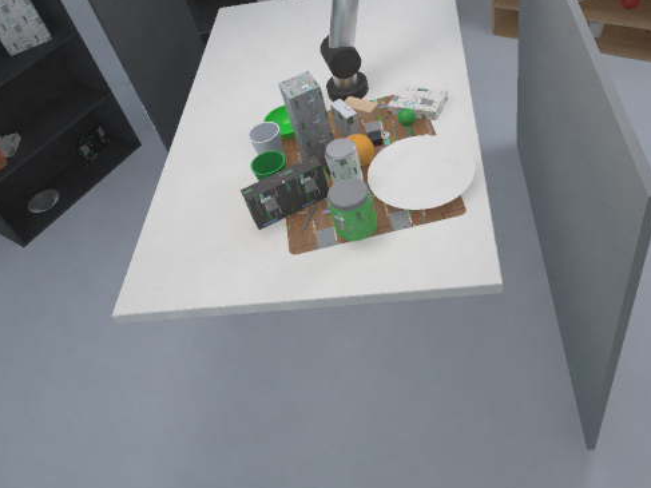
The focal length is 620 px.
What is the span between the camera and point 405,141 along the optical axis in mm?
1387

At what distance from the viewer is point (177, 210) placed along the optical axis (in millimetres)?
1425

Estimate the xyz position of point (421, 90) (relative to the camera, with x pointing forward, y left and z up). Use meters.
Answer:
(1.483, -0.235, 0.376)

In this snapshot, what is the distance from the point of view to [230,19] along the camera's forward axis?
6.489 feet

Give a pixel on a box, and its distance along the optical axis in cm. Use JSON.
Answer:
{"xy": [286, 191], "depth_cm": 128.9}

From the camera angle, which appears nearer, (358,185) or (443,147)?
(358,185)

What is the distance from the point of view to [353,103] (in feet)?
4.936

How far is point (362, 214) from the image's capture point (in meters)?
1.192

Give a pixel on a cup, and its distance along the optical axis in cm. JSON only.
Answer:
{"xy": [265, 134], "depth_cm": 143.1}

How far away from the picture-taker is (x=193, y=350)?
2.096 meters

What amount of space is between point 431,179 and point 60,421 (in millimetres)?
1466

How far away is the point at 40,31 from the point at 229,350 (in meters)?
1.470

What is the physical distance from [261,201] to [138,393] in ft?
3.469

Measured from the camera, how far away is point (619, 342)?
121.6 centimetres

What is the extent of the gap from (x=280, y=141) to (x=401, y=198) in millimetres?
316

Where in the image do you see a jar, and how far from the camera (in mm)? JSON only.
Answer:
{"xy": [352, 209], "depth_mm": 1177}

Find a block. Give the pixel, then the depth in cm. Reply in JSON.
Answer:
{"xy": [364, 107], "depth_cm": 148.5}

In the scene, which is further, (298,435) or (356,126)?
(298,435)

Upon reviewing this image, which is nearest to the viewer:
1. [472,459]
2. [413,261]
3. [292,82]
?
[413,261]

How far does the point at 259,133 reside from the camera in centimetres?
142.4

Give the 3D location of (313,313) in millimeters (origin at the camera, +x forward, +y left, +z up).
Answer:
(2089, 40, -233)
